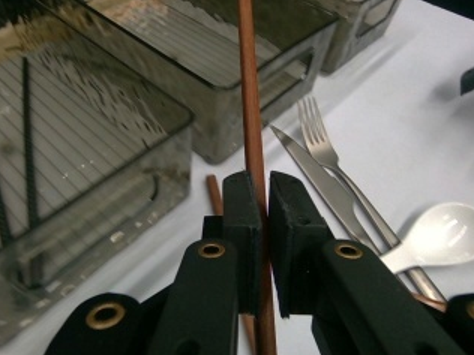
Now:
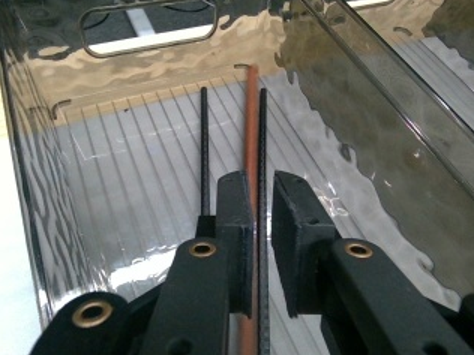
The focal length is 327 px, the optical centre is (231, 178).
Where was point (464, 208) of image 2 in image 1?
[110, 62]
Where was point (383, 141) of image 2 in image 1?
[77, 48]
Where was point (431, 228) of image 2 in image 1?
[115, 87]
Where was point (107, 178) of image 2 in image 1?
out of view
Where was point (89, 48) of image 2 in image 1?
out of view
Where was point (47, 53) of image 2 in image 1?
out of view
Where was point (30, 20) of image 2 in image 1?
out of view
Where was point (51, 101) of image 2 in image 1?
out of view
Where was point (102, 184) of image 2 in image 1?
out of view
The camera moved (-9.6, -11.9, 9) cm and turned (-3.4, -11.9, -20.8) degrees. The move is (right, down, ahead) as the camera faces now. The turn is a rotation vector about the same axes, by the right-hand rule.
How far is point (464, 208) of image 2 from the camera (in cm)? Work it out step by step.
Same point in image 1: (110, 62)
Lens distortion: small
Corrected for the turn = (110, 62) rotated by (3.4, 11.9, 20.8) degrees = (230, 22)
Disparity in x = 230 - 464 = -234 px
Pixels from centre = 230 - 231 = -1 px
Depth = (focal length * move right - pixels from centre * move ahead) / disparity = (327 * (-9.6) - (-1) * 9) / (-234) = (-3139.2 - (-9)) / (-234) = -3130.2 / (-234) = 13.4 cm
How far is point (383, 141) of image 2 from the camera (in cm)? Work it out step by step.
Same point in image 1: (77, 48)
Lens distortion: small
Corrected for the turn = (77, 48) rotated by (3.4, 11.9, 20.8) degrees = (205, 0)
Disparity in x = 205 - 383 = -178 px
Pixels from centre = 205 - 231 = -26 px
Depth = (focal length * move right - pixels from centre * move ahead) / disparity = (327 * (-9.6) - (-26) * 9) / (-178) = (-3139.2 - (-234)) / (-178) = -2905.2 / (-178) = 16.3 cm
